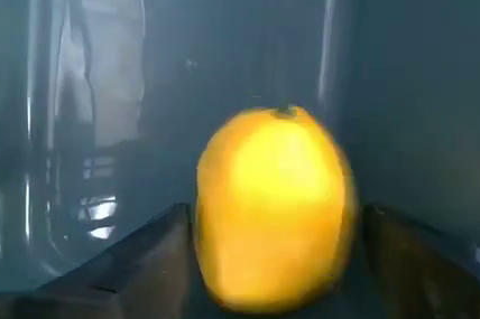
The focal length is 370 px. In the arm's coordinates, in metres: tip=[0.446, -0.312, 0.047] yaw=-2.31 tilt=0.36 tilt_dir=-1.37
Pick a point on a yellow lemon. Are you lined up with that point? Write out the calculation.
Yellow lemon: pixel (275, 210)
Where the gripper would land: (286, 219)
Gap right in the image ≈ -0.005 m
Gap up in the image ≈ 0.004 m
Image right, in the arm's axes = (cos(yaw), sin(yaw)) = (cos(-2.31), sin(-2.31)) = (-0.674, -0.739)
Image up, in the arm's axes = (-sin(yaw), cos(yaw)) = (0.739, -0.674)
Move = gap right * image right + gap up * image up = -0.005 * (-0.674, -0.739) + 0.004 * (0.739, -0.674) = (0.006, 0.001) m
Target = tip + move = (0.446, -0.312) + (0.006, 0.001) = (0.452, -0.311) m
Distance to move = sqrt(0.006^2 + 0.001^2) = 0.006 m
Lined up (within 0.02 m)? 0.006 < 0.02, so yes
